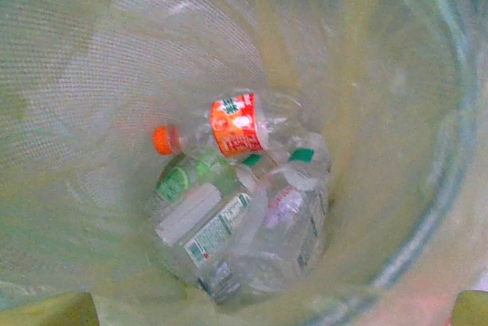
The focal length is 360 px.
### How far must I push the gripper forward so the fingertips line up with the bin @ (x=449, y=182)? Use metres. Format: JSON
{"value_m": 0.050}

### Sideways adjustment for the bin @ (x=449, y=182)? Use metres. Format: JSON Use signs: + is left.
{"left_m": -0.066}

